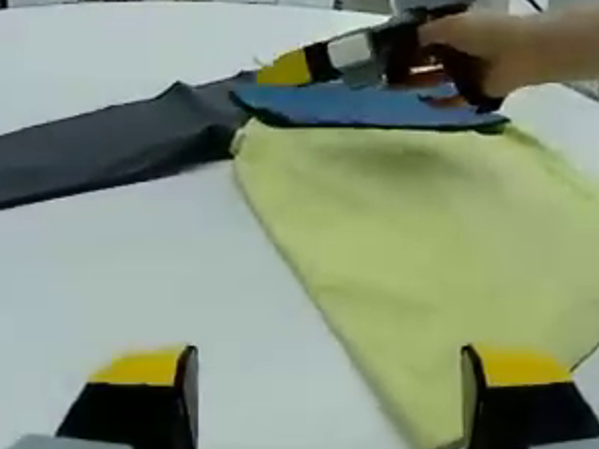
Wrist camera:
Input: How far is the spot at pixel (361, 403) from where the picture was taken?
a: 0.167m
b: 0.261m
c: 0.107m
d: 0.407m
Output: a
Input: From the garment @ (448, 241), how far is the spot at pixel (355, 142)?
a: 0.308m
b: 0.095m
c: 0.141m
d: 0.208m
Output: c
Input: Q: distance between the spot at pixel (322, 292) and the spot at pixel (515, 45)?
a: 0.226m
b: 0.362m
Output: a
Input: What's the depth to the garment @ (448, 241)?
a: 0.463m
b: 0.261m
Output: b
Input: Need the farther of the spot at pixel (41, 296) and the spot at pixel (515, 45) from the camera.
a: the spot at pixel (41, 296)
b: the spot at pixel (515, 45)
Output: b
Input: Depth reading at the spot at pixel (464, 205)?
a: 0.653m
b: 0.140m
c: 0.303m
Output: c
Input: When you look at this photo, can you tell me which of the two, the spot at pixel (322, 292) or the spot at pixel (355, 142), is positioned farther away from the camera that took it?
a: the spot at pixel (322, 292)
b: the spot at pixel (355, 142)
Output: b
